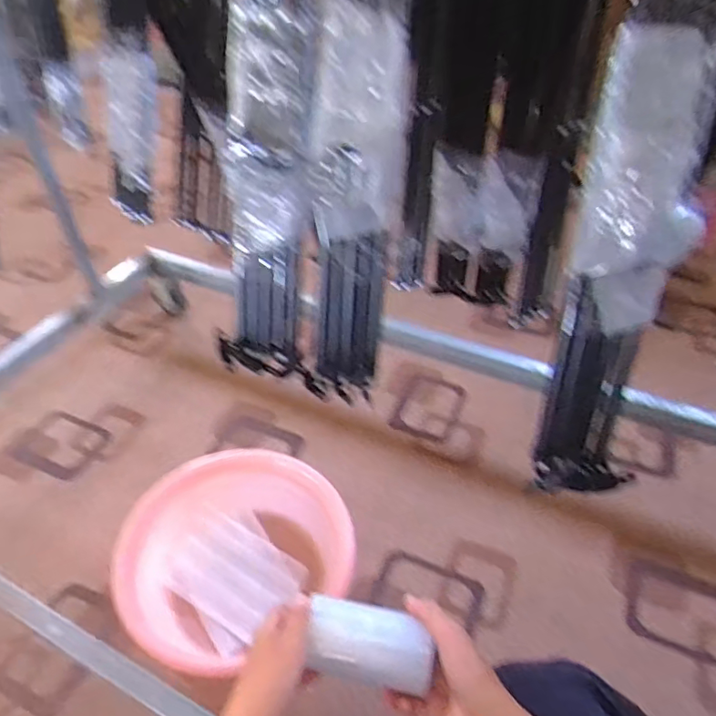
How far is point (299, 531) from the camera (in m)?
0.849
